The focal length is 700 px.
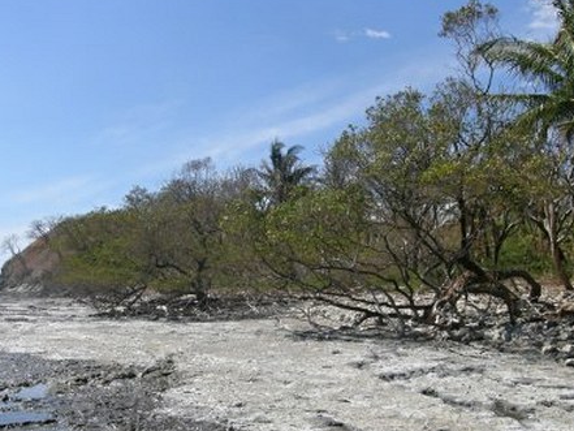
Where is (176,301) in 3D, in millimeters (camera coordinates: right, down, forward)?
(-5028, 3904, 31414)

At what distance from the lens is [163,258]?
31.0 metres

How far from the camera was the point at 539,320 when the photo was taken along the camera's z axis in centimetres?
1658

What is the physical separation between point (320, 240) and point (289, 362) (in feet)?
18.0

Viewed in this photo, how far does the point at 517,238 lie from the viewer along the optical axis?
3483 cm

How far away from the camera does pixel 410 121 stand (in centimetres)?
1781

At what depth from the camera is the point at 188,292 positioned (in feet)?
102

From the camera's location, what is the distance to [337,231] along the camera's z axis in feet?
60.4

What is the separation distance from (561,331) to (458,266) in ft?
15.9

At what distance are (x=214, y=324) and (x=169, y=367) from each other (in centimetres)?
1042

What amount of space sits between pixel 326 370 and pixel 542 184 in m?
7.74

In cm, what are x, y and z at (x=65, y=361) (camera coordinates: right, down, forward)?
(-473, 311, 1464)

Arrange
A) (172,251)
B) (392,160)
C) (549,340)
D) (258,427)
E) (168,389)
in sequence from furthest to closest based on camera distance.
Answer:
(172,251) → (392,160) → (549,340) → (168,389) → (258,427)

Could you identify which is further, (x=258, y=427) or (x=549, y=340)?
(x=549, y=340)

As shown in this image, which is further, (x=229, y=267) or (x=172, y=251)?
(x=172, y=251)

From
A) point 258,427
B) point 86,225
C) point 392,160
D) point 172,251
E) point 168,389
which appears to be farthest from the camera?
point 86,225

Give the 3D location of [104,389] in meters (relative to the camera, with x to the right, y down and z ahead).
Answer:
(-2.91, 2.79, 10.95)

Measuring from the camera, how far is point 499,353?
44.1 ft

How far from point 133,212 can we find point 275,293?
13.7m

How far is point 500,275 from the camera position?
18705mm

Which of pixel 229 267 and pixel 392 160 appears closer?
pixel 392 160

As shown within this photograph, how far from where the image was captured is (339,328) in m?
19.2

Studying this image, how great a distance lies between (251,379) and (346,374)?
160 centimetres
